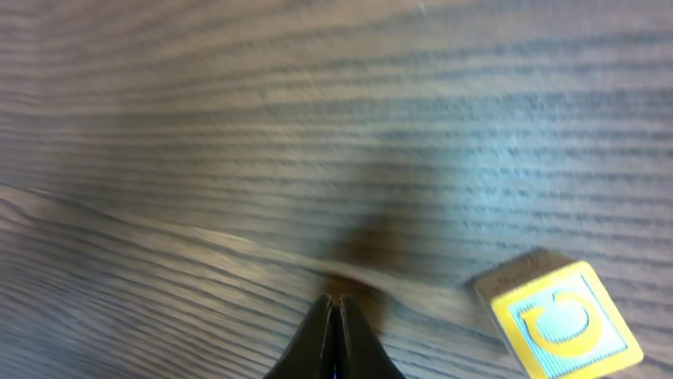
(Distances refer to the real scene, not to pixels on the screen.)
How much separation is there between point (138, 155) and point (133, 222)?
3.3cm

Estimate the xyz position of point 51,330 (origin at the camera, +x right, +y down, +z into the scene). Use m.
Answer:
(-0.144, 0.072, 0.172)

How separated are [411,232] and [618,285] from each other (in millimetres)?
73

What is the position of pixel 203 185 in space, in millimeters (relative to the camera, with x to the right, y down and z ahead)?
(-60, -1, 157)

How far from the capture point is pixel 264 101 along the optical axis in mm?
153

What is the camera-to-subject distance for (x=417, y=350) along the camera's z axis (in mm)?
132

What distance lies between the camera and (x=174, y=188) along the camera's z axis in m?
0.161

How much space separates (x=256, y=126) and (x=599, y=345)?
0.142 metres

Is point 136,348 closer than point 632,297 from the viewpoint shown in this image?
No

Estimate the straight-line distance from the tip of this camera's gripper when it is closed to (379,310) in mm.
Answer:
47

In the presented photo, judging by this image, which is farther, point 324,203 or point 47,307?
point 47,307

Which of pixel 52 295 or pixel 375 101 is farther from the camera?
pixel 52 295

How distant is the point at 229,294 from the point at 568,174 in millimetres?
145

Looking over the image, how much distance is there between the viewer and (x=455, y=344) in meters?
0.129

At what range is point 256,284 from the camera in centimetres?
14.9

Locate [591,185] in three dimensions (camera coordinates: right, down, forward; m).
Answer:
(0.093, -0.001, 0.122)

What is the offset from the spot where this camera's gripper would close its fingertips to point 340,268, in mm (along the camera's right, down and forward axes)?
(3, -2, 46)

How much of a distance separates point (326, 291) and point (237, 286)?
0.041m

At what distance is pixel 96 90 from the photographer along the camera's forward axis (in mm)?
175

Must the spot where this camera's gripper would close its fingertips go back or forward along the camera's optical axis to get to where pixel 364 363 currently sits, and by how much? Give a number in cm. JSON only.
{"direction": "back", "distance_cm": 3.6}

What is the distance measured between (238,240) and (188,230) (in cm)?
2.6

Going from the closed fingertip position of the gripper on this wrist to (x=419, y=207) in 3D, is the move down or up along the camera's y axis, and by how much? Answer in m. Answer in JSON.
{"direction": "up", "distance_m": 0.027}

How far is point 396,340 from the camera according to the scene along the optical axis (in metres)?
0.134

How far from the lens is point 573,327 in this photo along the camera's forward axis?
94 mm

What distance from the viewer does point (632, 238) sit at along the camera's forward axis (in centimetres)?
11.8
